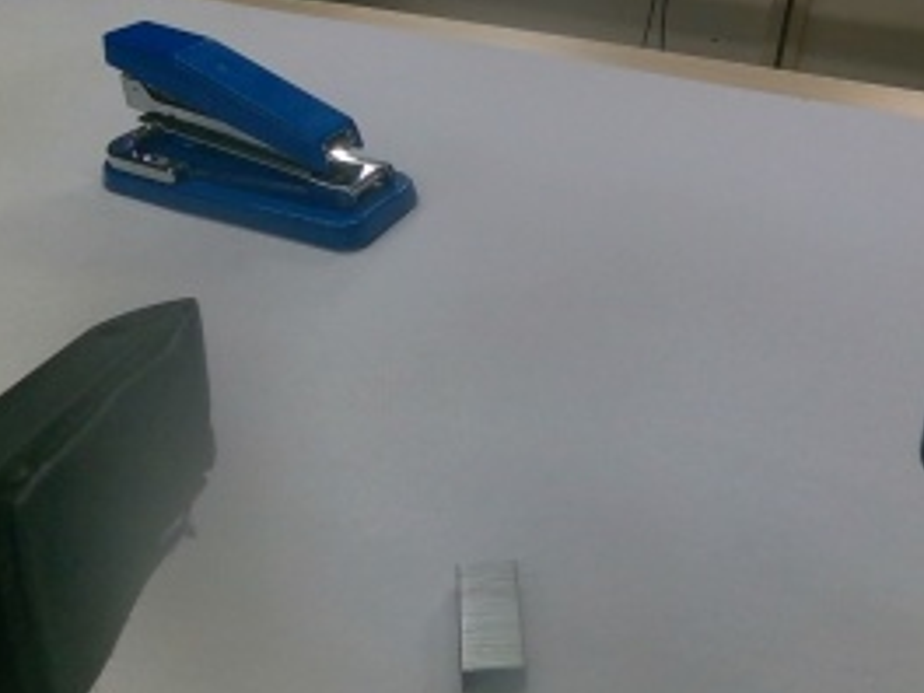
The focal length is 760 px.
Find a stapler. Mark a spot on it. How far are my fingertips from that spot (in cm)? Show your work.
Where the fingertips would meet: pixel (556, 319), depth ~ 11.2 cm
Stapler: pixel (243, 155), depth ~ 29.7 cm
Forward = object depth - fingertip depth = 29.7 - 11.2 = 18.5 cm
Right of the fingertips ~ -10.7 cm
Down from the fingertips ~ -5.3 cm
Distance = sqrt(forward**2 + right**2 + down**2) = sqrt(18.5**2 + (-10.7)**2 + (-5.3)**2) = 22.0 cm
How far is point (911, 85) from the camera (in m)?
1.384
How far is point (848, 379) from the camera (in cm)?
21.9
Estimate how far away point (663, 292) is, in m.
0.256
